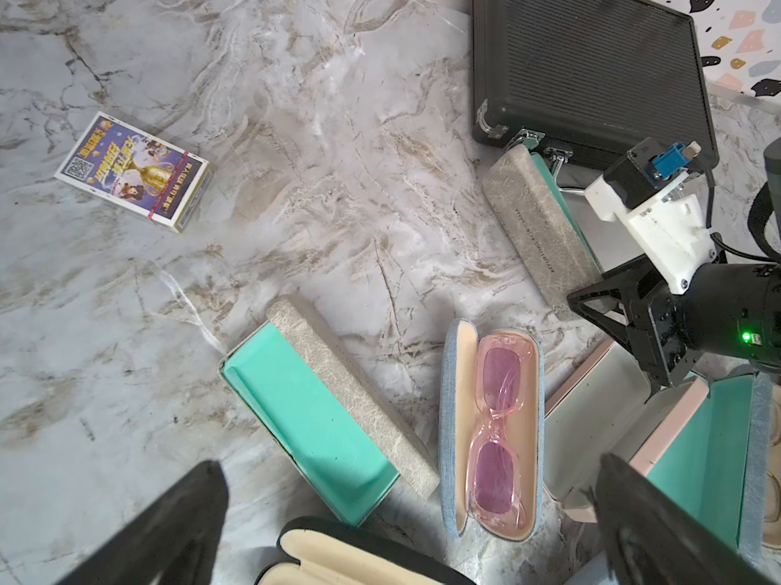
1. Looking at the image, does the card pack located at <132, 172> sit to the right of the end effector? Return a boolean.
false
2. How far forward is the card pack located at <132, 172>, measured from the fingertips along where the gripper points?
about 232 millimeters
